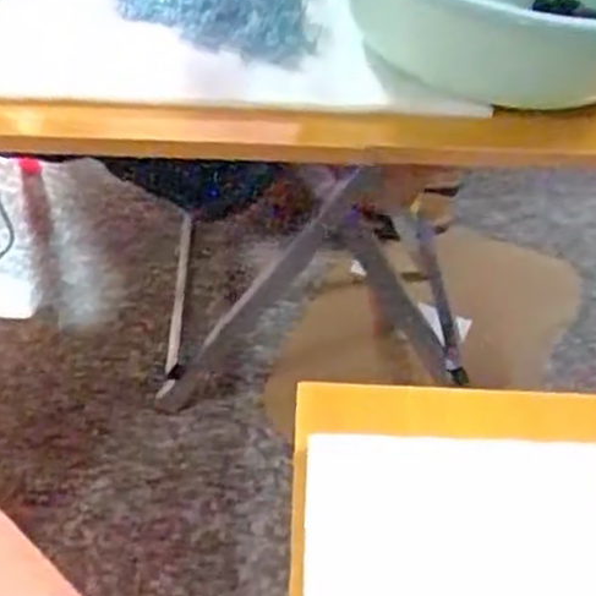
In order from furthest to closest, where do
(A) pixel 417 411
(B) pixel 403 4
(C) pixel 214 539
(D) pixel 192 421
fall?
(D) pixel 192 421, (C) pixel 214 539, (B) pixel 403 4, (A) pixel 417 411

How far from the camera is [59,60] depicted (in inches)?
32.90

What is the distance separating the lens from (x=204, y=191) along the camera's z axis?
1.13m

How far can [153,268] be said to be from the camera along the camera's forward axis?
1.27 meters

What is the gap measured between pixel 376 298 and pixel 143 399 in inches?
14.81

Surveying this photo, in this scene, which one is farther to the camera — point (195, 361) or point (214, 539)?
point (195, 361)

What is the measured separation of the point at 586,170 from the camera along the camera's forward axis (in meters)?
1.34

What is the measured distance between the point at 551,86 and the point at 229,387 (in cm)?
59.6

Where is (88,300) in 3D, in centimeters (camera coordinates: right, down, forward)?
(-29.2, 0.3, 127.7)

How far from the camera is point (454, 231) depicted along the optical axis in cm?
141.3

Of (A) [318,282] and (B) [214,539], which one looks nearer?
(B) [214,539]

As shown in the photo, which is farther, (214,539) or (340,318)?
(340,318)

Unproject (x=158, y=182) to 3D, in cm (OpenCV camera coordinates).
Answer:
(-17.2, -14.2, 111.7)

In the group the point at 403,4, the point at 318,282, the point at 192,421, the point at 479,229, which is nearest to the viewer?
the point at 403,4

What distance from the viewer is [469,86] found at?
2.229 feet

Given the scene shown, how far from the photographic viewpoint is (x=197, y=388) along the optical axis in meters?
1.11

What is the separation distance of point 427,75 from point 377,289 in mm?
634

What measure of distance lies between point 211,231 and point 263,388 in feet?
0.71

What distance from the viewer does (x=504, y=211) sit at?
4.575 feet

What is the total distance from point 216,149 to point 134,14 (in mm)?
181

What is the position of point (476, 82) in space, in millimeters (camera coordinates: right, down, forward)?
(135, -163, 671)

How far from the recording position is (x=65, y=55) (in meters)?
0.83

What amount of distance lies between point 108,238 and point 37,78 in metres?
0.47
